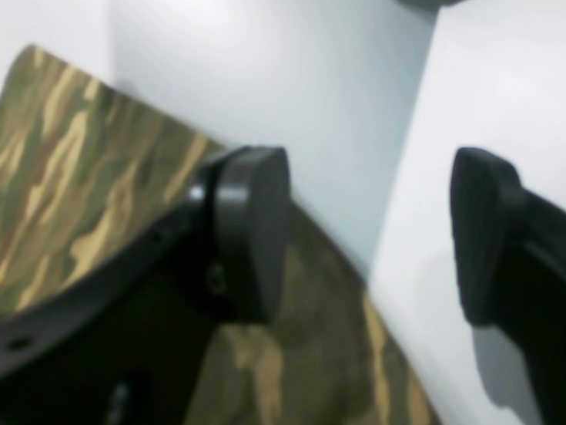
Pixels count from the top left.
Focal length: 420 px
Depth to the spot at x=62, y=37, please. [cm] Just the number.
33.8
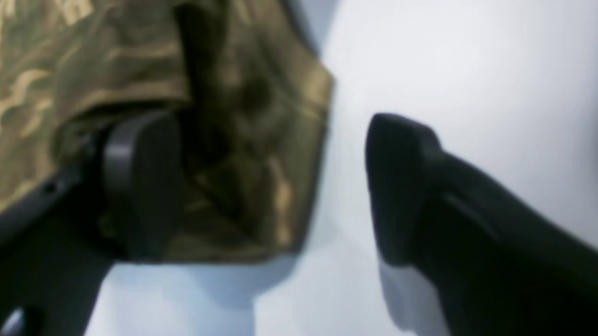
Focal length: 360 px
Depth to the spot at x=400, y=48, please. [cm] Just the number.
16.1
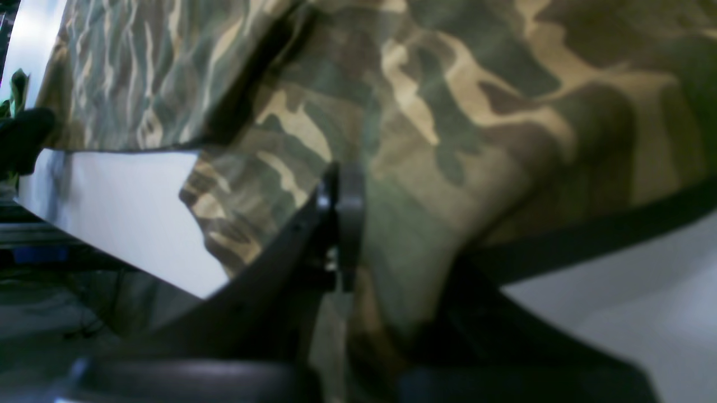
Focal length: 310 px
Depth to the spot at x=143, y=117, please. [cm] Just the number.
25.1
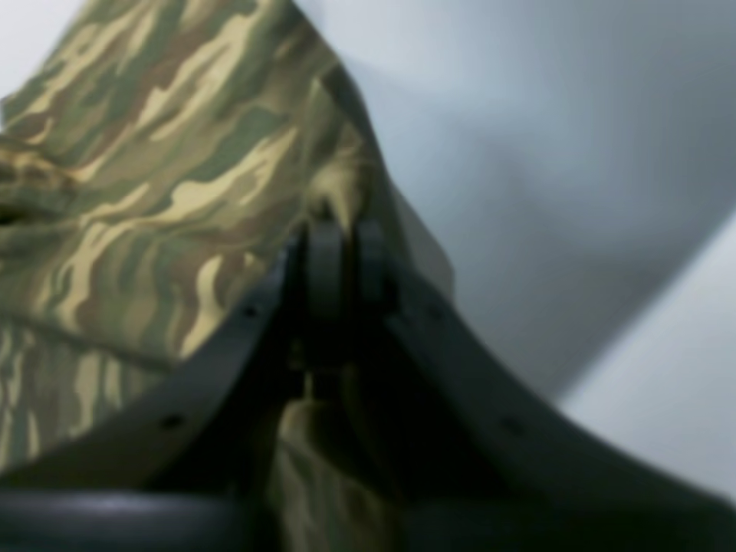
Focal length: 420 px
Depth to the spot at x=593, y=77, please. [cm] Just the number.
15.1
